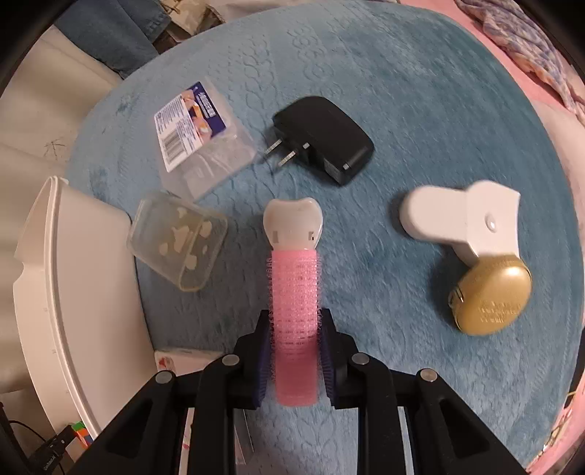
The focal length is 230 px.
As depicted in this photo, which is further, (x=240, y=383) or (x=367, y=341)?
(x=367, y=341)

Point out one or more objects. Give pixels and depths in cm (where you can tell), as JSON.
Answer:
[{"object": "pink hair roller", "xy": [294, 292], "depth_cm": 10.4}, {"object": "black plug adapter", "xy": [325, 139], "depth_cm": 10.8}, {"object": "clear lidded box", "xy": [177, 240]}, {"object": "gold round case", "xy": [491, 296]}, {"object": "barcode label", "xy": [198, 135], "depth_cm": 11.3}, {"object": "blue blanket", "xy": [383, 73], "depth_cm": 12.7}]

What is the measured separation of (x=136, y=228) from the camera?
153 mm

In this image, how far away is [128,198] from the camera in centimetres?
15.9

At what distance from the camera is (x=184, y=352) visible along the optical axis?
12.4 centimetres

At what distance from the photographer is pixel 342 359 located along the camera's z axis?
0.257ft

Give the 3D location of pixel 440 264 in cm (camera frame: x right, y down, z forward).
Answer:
(8.5, 0.4, 11.3)

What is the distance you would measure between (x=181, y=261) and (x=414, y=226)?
14.7 centimetres

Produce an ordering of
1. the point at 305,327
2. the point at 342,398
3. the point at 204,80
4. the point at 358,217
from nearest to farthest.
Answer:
the point at 342,398, the point at 305,327, the point at 358,217, the point at 204,80

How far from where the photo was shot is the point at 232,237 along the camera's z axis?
0.137m

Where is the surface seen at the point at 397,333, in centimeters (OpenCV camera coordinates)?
(5.8, 4.3, 11.5)

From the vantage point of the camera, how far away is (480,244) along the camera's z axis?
0.093 m

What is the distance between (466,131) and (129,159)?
0.983 feet

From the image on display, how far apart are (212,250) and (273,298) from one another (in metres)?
0.059

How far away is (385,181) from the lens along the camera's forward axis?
0.123m

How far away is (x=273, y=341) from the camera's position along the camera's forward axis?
10.4cm

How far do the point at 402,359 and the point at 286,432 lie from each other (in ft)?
0.297

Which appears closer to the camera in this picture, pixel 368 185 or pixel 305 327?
pixel 305 327
